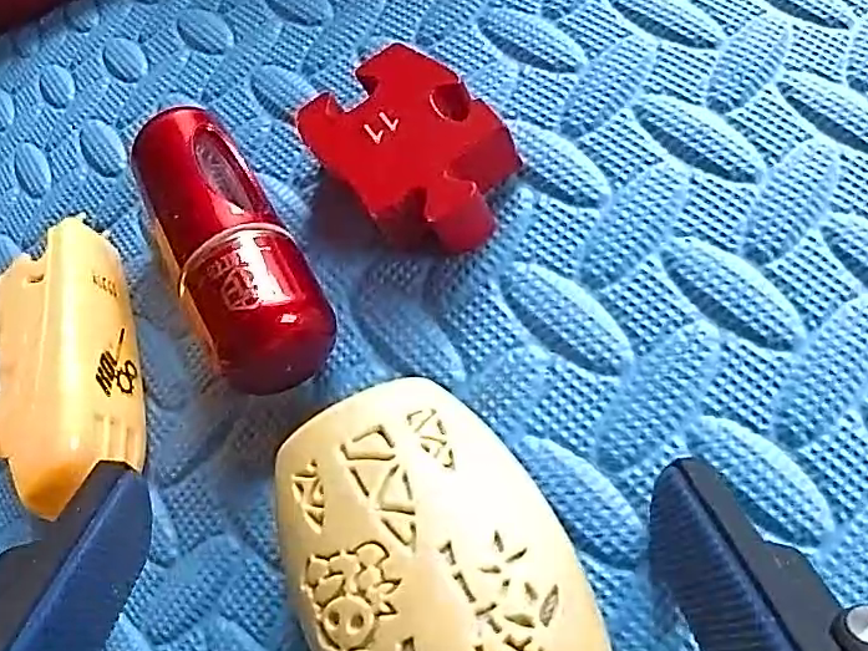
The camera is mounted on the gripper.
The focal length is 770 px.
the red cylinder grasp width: 25 mm.
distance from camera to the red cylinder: 145 mm.
